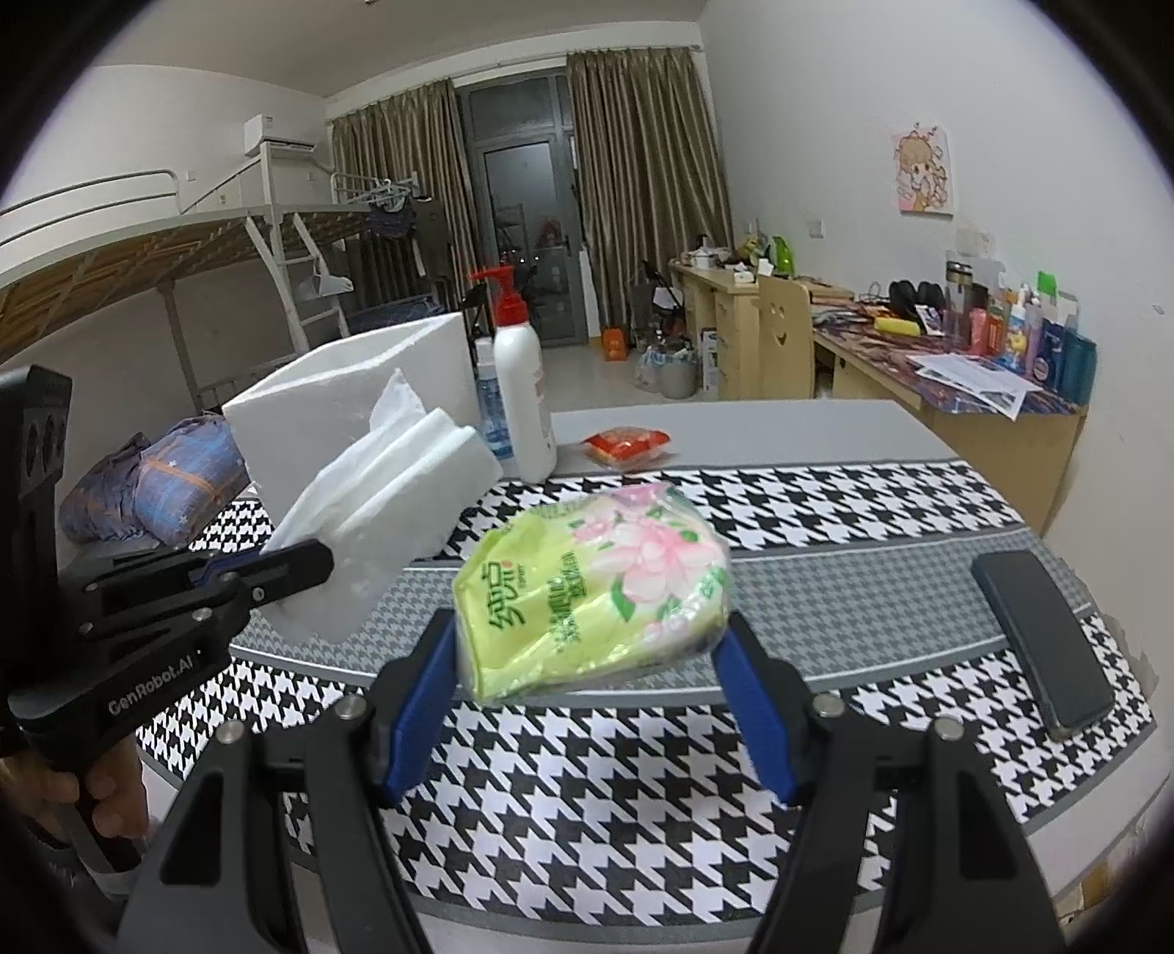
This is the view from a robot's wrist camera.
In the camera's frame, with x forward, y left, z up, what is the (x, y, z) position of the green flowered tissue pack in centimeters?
(10.9, -0.1, -2.2)
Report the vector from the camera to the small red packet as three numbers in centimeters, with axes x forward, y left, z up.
(41.4, -3.1, 4.7)
